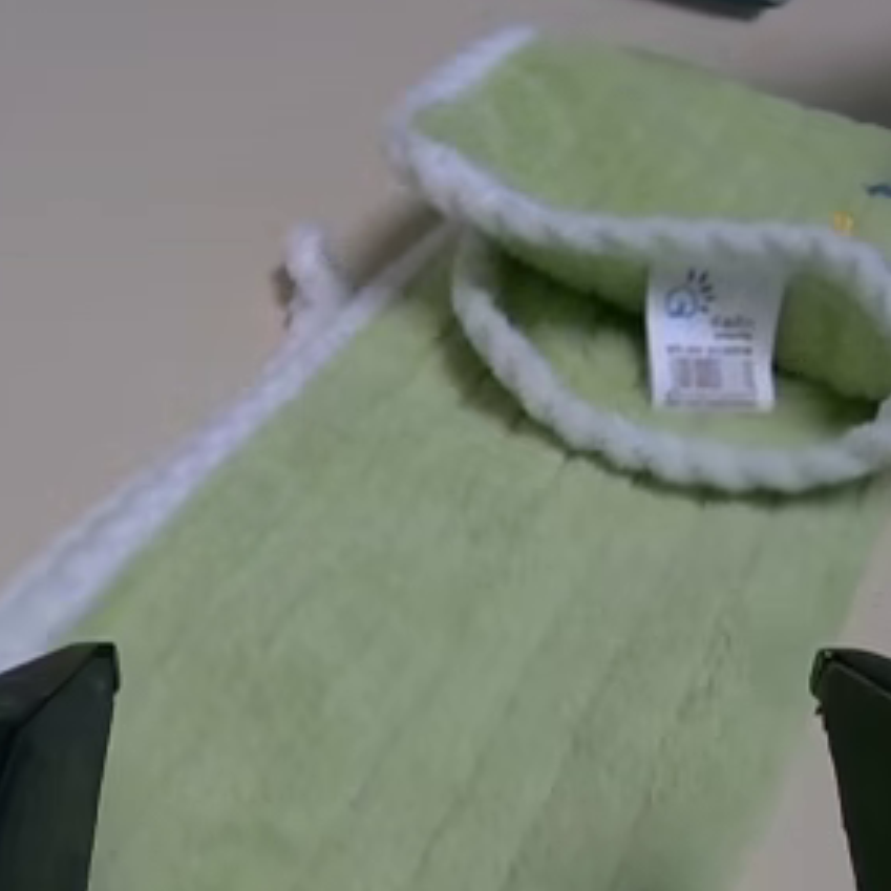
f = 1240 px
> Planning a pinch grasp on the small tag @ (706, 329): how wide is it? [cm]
2.5 cm
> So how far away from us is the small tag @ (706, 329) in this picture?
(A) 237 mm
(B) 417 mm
A
